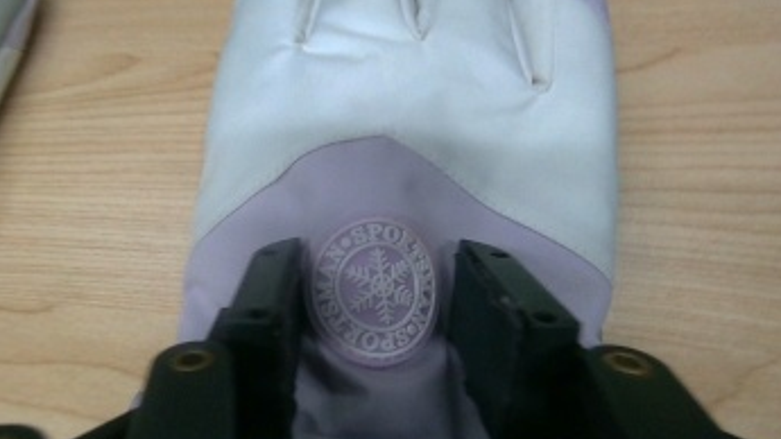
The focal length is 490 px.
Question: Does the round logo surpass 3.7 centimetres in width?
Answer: no

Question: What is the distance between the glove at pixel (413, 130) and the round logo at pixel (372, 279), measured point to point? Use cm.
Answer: 4.4 centimetres

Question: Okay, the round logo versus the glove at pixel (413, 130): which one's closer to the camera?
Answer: the round logo

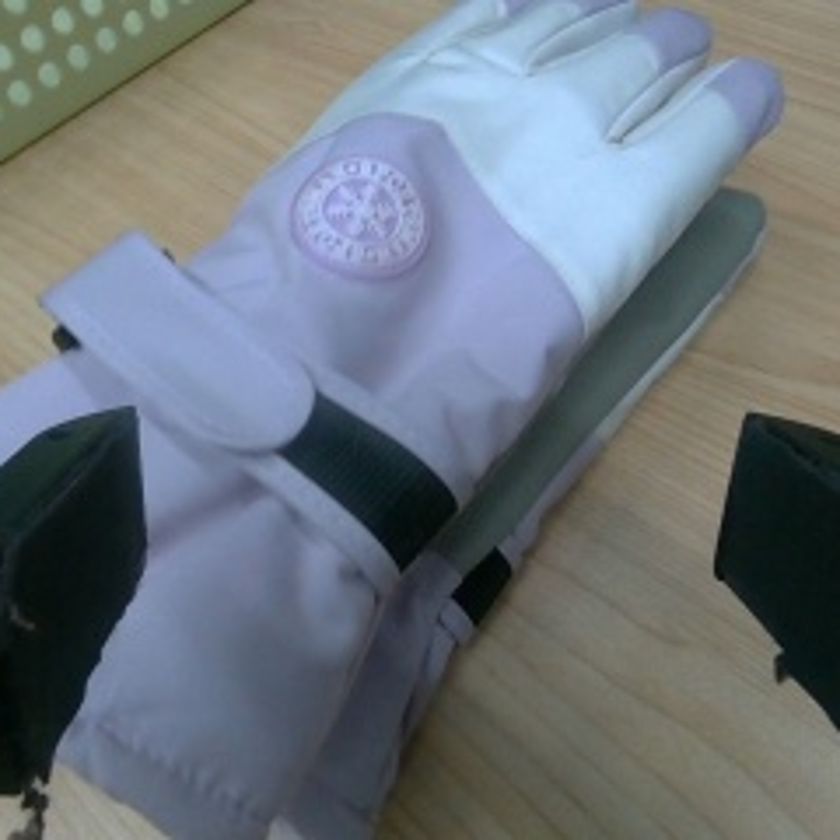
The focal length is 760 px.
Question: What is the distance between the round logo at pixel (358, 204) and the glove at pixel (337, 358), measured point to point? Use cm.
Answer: 3.5 centimetres

